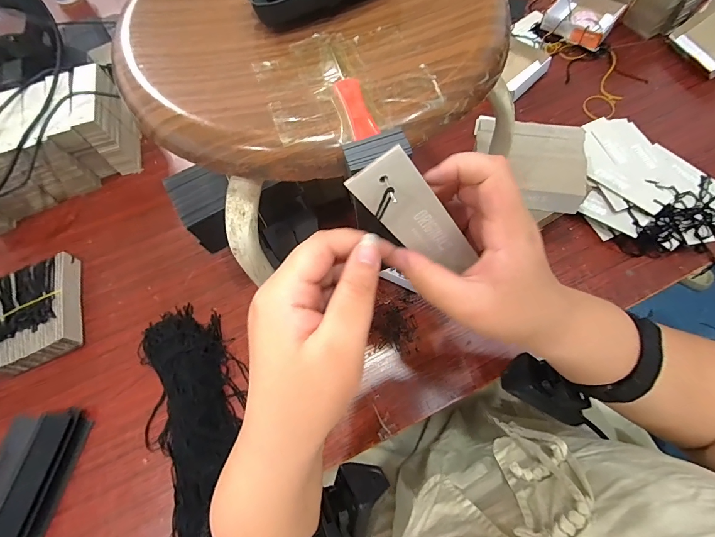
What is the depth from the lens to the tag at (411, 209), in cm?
20.6
